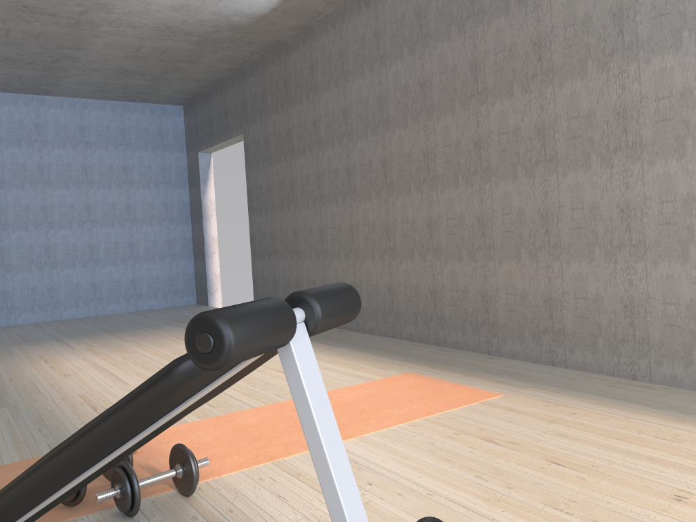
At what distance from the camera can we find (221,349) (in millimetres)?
799

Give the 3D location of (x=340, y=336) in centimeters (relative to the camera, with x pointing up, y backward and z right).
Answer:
(-63, -503, -6)

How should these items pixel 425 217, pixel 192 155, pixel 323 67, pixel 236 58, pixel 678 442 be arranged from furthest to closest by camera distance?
pixel 192 155
pixel 236 58
pixel 323 67
pixel 425 217
pixel 678 442

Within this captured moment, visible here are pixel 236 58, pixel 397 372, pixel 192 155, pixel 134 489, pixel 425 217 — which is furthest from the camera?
pixel 192 155

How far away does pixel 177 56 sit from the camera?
20.2ft

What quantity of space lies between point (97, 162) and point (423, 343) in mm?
5321

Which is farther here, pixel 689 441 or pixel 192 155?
pixel 192 155

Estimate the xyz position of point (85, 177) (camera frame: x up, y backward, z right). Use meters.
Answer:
(1.06, -7.66, -3.34)

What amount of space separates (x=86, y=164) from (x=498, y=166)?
580 centimetres

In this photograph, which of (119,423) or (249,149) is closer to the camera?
(119,423)

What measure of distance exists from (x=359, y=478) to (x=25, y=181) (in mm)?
6738

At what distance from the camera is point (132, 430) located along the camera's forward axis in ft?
3.44

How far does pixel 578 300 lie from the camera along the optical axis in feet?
11.1

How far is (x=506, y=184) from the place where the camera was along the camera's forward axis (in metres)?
3.75

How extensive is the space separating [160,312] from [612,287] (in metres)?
5.89

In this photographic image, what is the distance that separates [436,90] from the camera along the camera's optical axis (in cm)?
421

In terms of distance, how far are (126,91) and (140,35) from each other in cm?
210

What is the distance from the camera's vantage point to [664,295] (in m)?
2.98

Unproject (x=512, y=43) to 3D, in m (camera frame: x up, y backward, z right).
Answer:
(1.31, -3.63, 0.99)

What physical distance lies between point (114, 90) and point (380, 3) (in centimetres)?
413

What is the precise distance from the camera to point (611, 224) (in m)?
3.18

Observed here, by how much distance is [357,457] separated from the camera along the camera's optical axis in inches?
89.9
